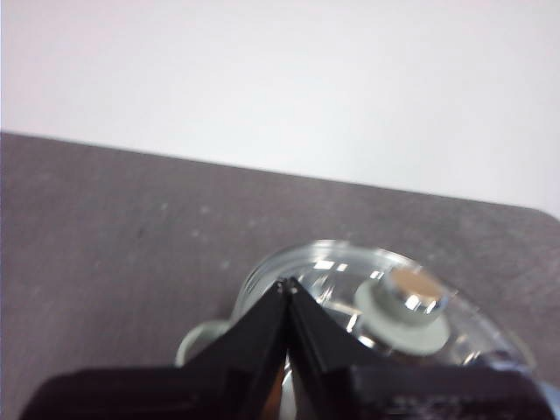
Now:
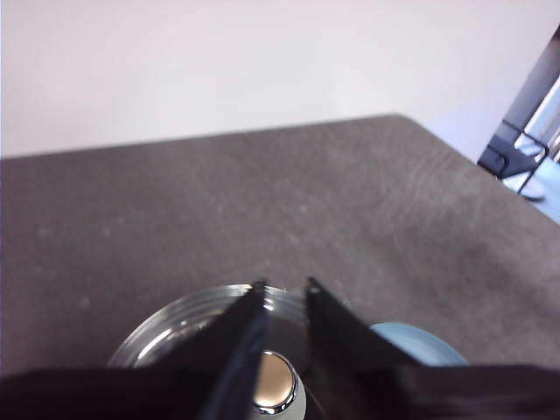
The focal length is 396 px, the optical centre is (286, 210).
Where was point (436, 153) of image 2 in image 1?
out of view
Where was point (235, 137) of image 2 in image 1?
[370, 189]
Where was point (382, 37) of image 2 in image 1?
[534, 126]
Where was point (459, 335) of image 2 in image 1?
out of view
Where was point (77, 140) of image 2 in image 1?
[243, 157]
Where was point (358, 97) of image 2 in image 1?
[498, 182]
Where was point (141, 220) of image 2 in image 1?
[280, 223]
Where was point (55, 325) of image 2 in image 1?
[200, 273]
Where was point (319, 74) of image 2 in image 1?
[463, 149]
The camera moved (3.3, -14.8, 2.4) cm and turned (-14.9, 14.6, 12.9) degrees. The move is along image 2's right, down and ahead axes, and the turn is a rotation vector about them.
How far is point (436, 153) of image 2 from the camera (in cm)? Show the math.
In image 1: out of view, so can't triangulate
Estimated depth ≈ 105.4 cm
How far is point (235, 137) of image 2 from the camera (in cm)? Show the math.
In image 1: (370, 189)
Lens distortion: small
With the camera's turn undone = (370, 189) rotated by (14.9, -14.6, -12.9) degrees = (251, 76)
Shift in y = 76 - 137 = -61 px
Pixels from centre = 76 - 210 = -134 px
Depth = (focal length × move down - pixels from centre × move ahead) / shift = (396 × (-14.8) - (-134) × 2.4) / (-61) = (-5860.8 - (-321.6)) / (-61) = -5539.2 / (-61) = 90.8 cm
